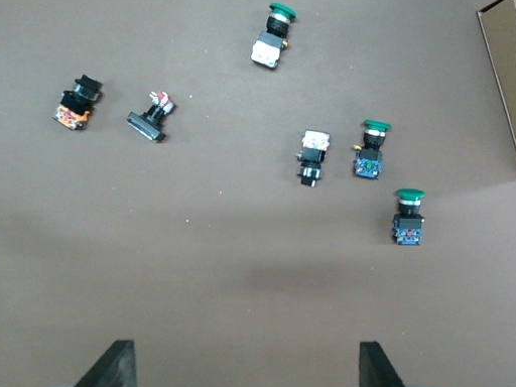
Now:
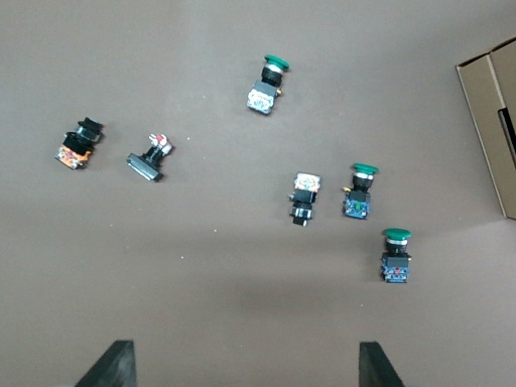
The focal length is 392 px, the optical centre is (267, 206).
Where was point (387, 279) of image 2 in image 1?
[399, 242]
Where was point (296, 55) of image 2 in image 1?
[304, 4]
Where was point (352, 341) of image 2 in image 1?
[361, 306]
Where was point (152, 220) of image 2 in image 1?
[155, 182]
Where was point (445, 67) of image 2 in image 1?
[465, 13]
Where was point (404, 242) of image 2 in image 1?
[417, 202]
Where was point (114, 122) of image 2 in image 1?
[113, 79]
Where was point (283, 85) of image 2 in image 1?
[290, 36]
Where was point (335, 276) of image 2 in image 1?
[344, 239]
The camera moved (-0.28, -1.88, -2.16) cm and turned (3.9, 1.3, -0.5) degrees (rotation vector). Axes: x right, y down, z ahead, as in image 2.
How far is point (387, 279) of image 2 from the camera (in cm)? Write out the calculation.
In image 1: (399, 242)
Lens distortion: small
Corrected for the turn = (399, 242) rotated by (-3.9, -1.3, 0.5) degrees = (390, 270)
Shift in y = 270 - 279 = -9 px, too small to triangulate
Depth ≈ 58.1 cm
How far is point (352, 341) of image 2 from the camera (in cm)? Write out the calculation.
In image 1: (361, 306)
Lens distortion: small
Corrected for the turn = (361, 306) rotated by (-3.9, -1.3, 0.5) degrees = (352, 335)
Shift in y = 335 - 341 = -6 px, too small to triangulate
Depth ≈ 61.7 cm
